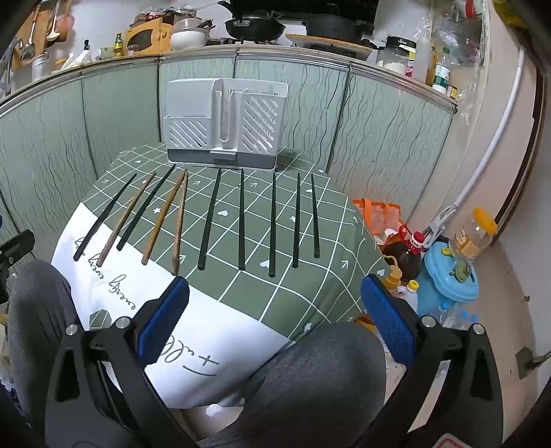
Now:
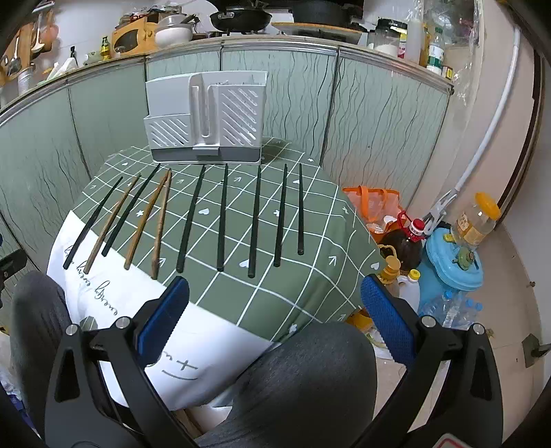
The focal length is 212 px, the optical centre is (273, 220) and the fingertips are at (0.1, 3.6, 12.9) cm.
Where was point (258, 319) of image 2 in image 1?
[279, 316]
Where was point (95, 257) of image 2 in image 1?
[109, 251]
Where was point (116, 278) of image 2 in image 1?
[133, 273]
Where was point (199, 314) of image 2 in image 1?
[222, 309]
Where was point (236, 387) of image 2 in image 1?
[249, 385]
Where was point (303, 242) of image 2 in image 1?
[319, 246]
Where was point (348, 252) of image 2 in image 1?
[358, 257]
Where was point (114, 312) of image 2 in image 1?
[132, 306]
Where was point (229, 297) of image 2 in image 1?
[251, 294]
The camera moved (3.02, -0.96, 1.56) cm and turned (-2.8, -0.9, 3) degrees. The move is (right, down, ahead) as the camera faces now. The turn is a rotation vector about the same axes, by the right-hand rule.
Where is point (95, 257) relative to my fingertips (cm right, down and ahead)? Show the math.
Match in image 1: (109, 251)
Lens distortion: too large to triangulate
Estimated depth ≈ 21.7 cm
Right of the camera ≈ -25.2 cm
Down from the camera ≈ 5.2 cm
From the fingertips = (right, down, depth) − fingertips = (-25.2, 5.2, 21.7) − (0.1, 3.6, 12.9) = (-25.3, 1.6, 8.8) cm
Would the fingertips close on that exact spot? no
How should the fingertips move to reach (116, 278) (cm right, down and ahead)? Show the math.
Match in image 1: (133, 273)
Lens distortion: too large to triangulate
Estimated depth ≈ 20.2 cm
Right of the camera ≈ -19.4 cm
Down from the camera ≈ 7.2 cm
From the fingertips = (right, down, depth) − fingertips = (-19.4, 7.2, 20.2) − (0.1, 3.6, 12.9) = (-19.5, 3.6, 7.3) cm
Would the fingertips close on that exact spot? no
